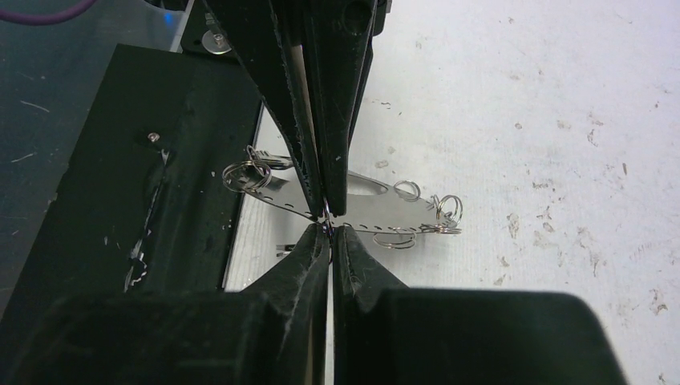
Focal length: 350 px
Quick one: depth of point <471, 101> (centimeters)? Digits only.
33.7
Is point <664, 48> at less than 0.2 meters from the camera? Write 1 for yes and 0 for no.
0
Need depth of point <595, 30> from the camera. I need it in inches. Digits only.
15.5
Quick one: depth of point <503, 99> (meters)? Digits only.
0.342
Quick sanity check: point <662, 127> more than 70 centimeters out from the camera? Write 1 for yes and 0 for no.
0
